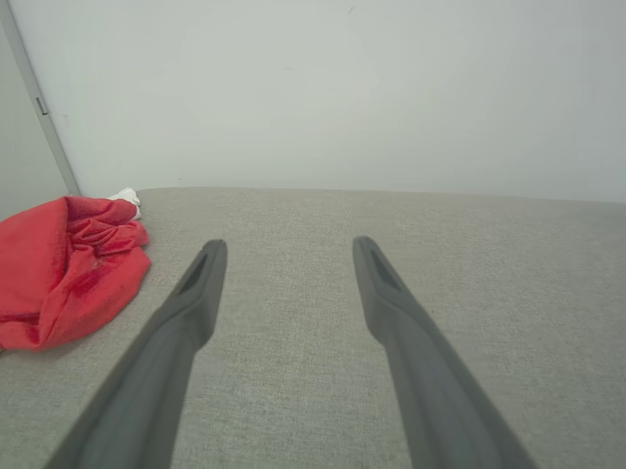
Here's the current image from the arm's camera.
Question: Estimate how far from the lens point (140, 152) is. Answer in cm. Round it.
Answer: approx. 70 cm

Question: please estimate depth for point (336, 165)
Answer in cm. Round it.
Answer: approx. 67 cm

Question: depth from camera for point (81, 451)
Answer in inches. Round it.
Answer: approx. 2 in

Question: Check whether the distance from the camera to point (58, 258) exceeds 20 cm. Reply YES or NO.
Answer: YES

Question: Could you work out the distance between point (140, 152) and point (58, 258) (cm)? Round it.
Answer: approx. 52 cm

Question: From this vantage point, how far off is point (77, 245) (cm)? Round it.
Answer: approx. 29 cm

